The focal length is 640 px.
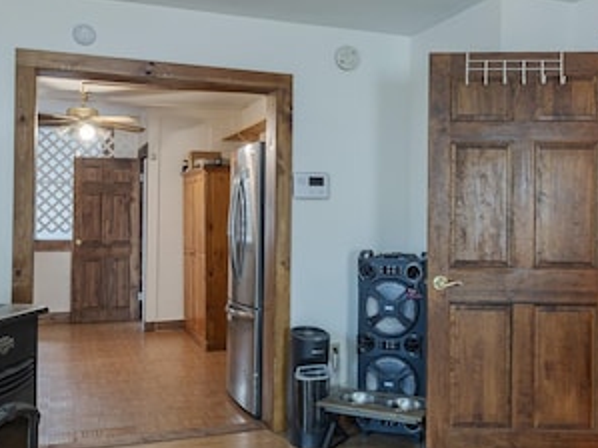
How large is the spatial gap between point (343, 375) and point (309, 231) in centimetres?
94

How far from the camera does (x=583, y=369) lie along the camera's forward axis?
3068 mm

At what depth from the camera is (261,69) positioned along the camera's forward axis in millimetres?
3861

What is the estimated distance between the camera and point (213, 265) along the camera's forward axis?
20.7 ft

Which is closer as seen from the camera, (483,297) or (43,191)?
(483,297)

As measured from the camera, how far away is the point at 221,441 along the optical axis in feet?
12.2

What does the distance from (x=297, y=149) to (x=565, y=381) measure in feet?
6.51

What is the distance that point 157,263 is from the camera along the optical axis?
755 cm

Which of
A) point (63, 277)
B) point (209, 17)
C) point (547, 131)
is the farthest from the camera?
point (63, 277)

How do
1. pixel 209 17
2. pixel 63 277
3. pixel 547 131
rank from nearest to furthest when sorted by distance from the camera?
1. pixel 547 131
2. pixel 209 17
3. pixel 63 277

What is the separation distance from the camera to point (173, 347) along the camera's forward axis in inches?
257

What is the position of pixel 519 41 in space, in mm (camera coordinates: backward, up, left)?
(-3307, 961, -1160)

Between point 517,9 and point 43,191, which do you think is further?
point 43,191

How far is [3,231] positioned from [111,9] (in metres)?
1.32

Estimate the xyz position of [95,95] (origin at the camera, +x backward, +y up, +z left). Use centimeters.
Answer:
(-678, 133, 209)

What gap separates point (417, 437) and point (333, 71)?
222cm

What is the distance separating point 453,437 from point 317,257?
1360mm

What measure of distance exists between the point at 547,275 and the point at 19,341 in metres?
2.38

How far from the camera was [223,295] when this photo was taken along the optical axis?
20.8 ft

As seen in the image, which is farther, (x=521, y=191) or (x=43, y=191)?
(x=43, y=191)

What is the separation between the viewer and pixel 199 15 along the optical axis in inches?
147

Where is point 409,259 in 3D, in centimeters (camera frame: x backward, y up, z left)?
(-361, -20, -63)

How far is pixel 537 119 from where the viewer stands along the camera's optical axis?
3.10 meters
